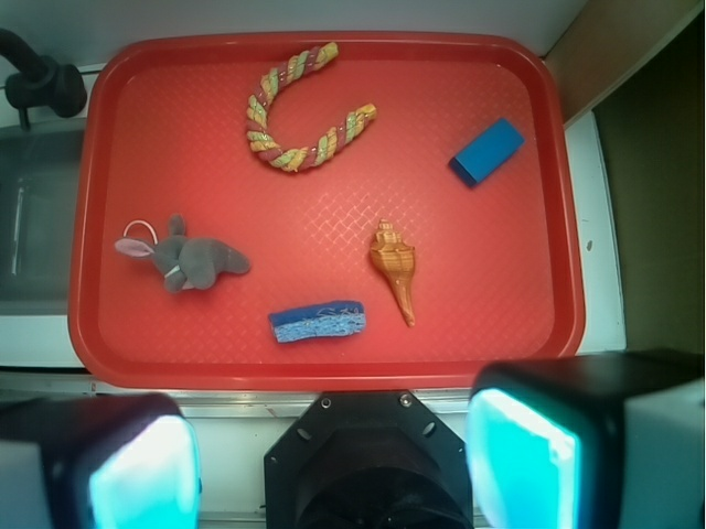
I'm checking: the tray seen at [331, 374] further than 20 cm from the camera? -> Yes.
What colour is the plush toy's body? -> The plush toy's body is grey.
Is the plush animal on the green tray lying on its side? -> The tray is red, not green.
Estimate the camera's range to the block seen at [485, 151]. -> 30.5 cm.
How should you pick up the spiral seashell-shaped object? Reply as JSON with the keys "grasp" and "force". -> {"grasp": "close the fingers across the wider body, not the thin pointed end", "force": "gentle"}
From where this photo was taken, how far away is the sponge seen at [318, 322]? -> 27.8 cm.
